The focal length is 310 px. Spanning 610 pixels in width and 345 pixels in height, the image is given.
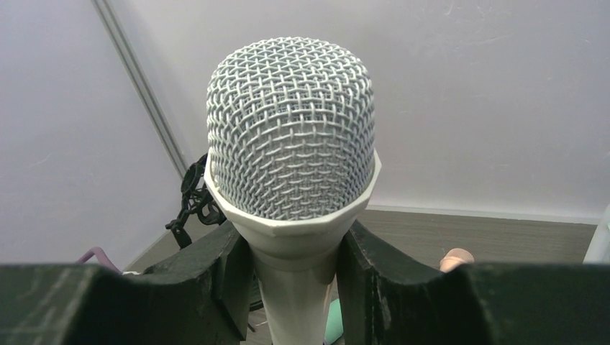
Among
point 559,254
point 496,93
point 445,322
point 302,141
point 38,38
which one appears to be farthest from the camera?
point 38,38

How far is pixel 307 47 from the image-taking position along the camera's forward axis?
79 millimetres

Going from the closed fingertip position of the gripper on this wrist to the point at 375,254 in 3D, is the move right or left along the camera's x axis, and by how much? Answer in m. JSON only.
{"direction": "right", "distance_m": 0.024}

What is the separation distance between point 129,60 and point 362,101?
0.911 m

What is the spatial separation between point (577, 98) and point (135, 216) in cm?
99.7

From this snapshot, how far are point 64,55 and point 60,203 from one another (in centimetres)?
33.4

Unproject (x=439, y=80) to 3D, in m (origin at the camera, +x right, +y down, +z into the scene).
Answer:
(0.246, -0.170, 0.549)

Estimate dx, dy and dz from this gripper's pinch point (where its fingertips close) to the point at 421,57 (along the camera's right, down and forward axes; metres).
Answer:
(0.213, -0.226, 0.390)

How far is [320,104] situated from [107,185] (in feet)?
2.875

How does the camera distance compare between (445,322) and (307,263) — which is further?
(307,263)

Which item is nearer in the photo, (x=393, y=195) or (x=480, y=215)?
(x=480, y=215)

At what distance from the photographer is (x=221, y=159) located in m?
0.078

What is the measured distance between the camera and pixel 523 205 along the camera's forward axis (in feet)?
1.979

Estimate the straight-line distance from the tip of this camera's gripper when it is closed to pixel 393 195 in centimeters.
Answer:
61.2

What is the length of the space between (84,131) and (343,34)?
0.638 metres

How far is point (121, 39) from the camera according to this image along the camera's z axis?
784mm

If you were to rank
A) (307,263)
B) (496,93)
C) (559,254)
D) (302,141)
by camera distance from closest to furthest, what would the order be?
1. (302,141)
2. (307,263)
3. (559,254)
4. (496,93)

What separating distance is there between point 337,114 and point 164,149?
96.1cm

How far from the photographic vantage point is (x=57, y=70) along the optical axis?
681mm

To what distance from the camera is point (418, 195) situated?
695 millimetres

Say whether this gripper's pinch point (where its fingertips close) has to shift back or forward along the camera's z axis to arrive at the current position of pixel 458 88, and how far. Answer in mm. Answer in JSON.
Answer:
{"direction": "forward", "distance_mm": 393}

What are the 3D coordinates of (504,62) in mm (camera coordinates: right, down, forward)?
(326, -184, 494)

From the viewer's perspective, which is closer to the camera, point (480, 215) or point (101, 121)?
point (480, 215)

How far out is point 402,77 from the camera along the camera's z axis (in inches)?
22.56

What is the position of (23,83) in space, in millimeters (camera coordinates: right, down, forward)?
(-571, -191, 632)

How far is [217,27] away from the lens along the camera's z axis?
2.209 feet

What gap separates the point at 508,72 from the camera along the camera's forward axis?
0.499 meters
